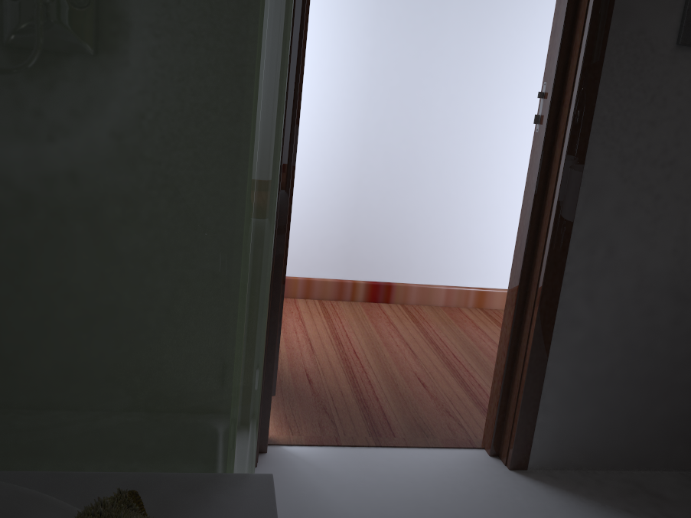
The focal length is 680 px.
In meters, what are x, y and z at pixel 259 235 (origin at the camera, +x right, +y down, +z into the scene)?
(-0.12, -0.03, 0.98)

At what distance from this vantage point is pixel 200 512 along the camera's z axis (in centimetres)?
95

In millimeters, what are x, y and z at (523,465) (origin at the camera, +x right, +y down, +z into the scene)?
(530, 617, 2041)

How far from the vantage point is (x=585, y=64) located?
5.78 feet

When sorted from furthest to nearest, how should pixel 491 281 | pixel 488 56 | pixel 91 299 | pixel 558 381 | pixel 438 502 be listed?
1. pixel 491 281
2. pixel 488 56
3. pixel 558 381
4. pixel 438 502
5. pixel 91 299

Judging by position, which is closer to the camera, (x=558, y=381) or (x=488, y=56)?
(x=558, y=381)

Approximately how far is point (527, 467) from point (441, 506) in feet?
1.21

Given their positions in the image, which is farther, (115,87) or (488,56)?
(488,56)

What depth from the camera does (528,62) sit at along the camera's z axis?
3351 mm

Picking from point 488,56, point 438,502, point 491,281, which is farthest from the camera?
point 491,281

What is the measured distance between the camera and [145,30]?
88cm

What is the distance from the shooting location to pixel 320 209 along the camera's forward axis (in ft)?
11.0

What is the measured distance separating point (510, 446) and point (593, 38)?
1.17 meters

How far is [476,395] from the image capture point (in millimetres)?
2528

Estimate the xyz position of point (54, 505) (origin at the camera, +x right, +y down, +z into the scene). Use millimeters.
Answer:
(-376, 318, 872)

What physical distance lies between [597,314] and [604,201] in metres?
0.33

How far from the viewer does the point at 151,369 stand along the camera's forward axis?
3.29 feet

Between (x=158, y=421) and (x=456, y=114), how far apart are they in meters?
2.66

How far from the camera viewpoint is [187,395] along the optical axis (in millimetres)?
1021

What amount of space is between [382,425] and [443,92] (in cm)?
179

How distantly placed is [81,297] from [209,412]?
0.26 meters

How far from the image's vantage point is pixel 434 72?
329cm

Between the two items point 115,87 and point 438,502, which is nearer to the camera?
point 115,87
